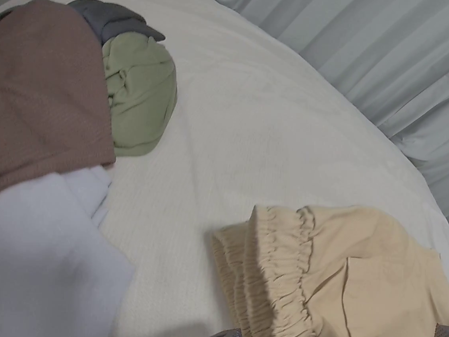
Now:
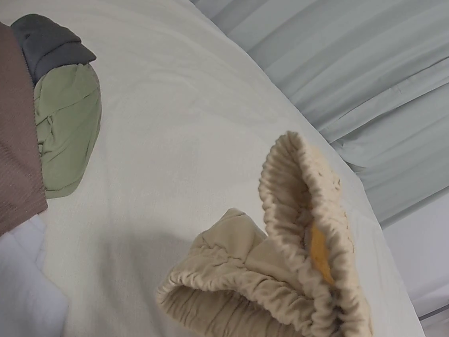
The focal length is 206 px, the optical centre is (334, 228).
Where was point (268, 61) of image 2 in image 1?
[320, 60]
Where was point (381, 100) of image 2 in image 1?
[437, 88]
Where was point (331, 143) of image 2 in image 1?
[391, 138]
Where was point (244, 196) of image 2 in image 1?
[331, 176]
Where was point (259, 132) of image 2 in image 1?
[330, 121]
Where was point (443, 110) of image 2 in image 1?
out of view
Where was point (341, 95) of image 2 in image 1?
[397, 87]
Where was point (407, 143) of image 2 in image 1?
out of view
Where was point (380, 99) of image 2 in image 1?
[437, 88]
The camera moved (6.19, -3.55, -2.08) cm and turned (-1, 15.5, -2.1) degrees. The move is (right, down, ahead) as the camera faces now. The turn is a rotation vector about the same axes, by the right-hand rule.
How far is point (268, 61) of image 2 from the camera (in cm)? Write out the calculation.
Match in image 1: (320, 60)
Lens distortion: too large to triangulate
Estimated depth ≈ 81.3 cm
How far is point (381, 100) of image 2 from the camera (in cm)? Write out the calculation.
Match in image 1: (437, 88)
Lens distortion: too large to triangulate
Estimated depth ≈ 111.2 cm
